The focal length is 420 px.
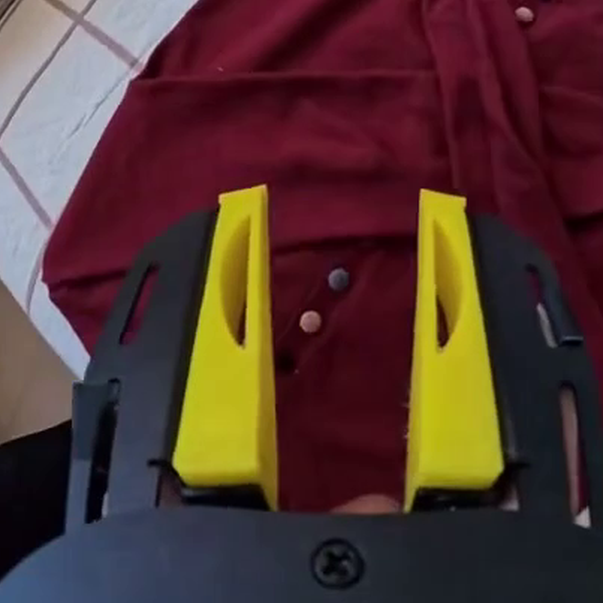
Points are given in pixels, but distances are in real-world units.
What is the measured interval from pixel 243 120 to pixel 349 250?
134mm

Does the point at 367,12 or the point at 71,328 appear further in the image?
the point at 71,328

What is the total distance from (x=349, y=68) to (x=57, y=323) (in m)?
0.36

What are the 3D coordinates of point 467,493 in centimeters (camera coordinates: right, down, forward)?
(2.7, 3.2, 6.3)

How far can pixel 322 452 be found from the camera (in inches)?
12.00

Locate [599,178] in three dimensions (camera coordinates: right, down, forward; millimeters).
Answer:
(212, -83, 241)

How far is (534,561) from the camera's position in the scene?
45 mm

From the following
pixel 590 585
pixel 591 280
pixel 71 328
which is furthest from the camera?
pixel 71 328

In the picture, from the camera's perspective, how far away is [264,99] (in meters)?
0.30

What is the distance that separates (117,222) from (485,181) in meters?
0.29

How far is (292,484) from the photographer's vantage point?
0.31 meters

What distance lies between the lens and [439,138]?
26.9 centimetres

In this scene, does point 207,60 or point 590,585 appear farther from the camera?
point 207,60

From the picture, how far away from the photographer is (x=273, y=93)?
0.980 ft

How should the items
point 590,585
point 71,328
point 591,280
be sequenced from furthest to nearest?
point 71,328 → point 591,280 → point 590,585

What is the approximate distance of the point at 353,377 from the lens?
0.30 metres

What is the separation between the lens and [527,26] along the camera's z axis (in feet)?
0.83

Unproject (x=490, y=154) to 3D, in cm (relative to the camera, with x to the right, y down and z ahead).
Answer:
(13.1, -10.0, 25.8)

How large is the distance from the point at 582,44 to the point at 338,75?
0.20 metres

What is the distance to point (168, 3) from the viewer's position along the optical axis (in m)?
0.35

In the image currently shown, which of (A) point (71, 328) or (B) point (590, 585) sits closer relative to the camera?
(B) point (590, 585)

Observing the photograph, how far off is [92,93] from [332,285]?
0.33 meters

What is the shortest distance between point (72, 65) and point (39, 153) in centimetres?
10.5
